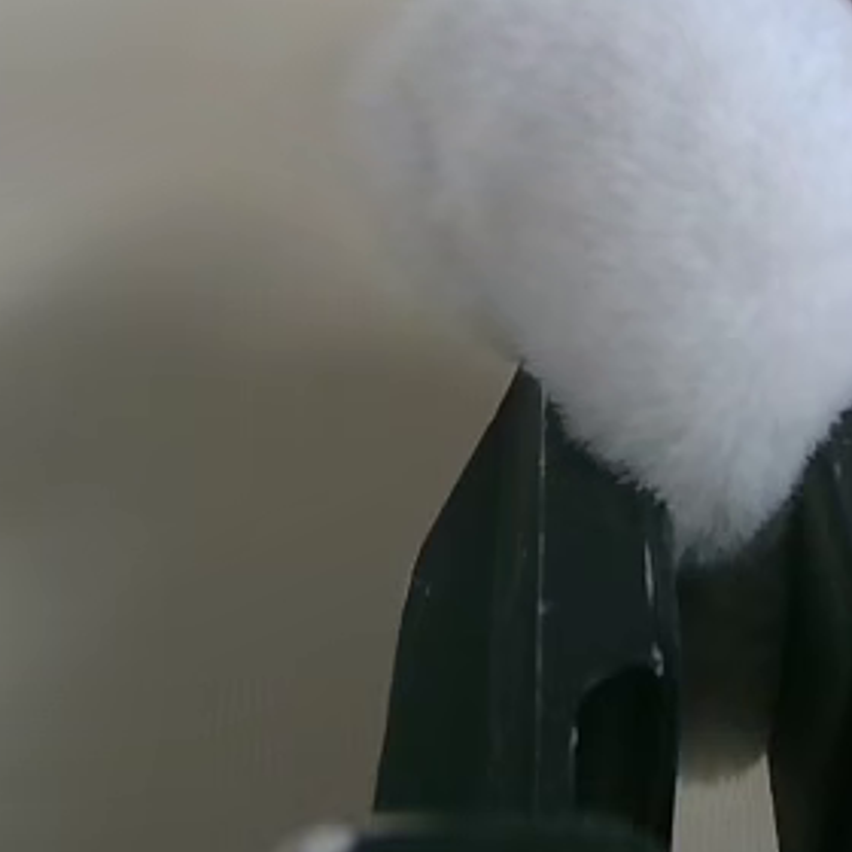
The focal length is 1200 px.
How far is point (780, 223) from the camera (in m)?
0.067
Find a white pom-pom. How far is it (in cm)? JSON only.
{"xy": [640, 135], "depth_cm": 6.8}
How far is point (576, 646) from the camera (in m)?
0.059
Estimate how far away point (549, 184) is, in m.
0.070
